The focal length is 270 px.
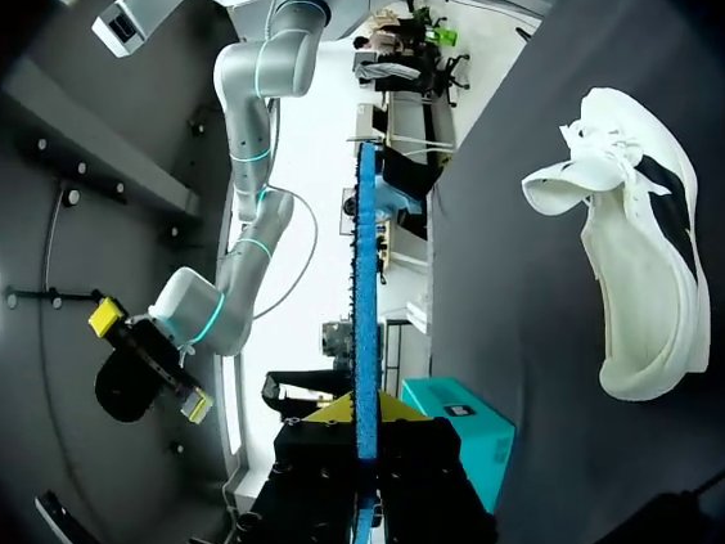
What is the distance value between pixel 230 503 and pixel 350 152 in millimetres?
4983

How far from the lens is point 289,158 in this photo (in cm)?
336.5

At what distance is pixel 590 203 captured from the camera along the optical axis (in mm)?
150

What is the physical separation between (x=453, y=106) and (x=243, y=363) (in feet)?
13.308

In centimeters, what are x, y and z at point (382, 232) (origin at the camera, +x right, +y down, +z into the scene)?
(21.4, -43.2, 291.1)

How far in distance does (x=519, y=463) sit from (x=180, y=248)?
3610 mm

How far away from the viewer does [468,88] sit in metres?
2.151

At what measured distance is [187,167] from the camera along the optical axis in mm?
2777

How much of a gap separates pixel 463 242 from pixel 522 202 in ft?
0.950

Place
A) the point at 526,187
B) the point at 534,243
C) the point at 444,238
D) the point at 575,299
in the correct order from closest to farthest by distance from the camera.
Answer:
1. the point at 526,187
2. the point at 575,299
3. the point at 534,243
4. the point at 444,238

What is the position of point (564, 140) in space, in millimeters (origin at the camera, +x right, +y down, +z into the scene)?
(280, -190, 268)

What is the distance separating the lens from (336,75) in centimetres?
351.3

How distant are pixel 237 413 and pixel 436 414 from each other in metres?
3.255

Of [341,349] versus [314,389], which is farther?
[341,349]

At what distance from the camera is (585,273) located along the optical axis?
0.819 ft

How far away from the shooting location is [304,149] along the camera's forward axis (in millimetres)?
3374

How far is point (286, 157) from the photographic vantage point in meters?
3.368

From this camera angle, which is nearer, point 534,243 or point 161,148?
point 534,243

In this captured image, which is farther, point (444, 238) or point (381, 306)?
point (381, 306)

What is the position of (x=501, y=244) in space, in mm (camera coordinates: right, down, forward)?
(270, -56, 477)

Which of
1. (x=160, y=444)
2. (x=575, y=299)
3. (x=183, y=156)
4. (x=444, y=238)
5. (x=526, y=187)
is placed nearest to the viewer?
(x=526, y=187)

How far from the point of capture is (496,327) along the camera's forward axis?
1.565ft

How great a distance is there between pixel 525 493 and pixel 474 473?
0.100m
